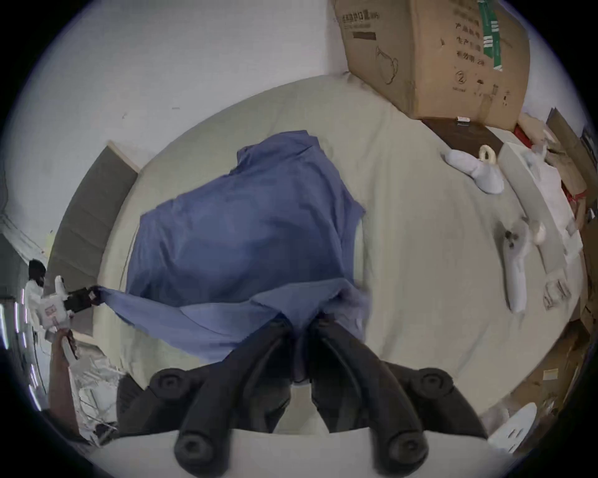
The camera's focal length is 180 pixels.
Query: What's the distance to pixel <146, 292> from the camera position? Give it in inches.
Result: 11.6 in
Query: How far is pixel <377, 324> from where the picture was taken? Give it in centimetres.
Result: 17.9 cm
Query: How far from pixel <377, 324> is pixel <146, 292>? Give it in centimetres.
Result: 45.7 cm
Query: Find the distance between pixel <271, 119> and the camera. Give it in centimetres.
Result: 46.3 cm
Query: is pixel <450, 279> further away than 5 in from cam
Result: yes
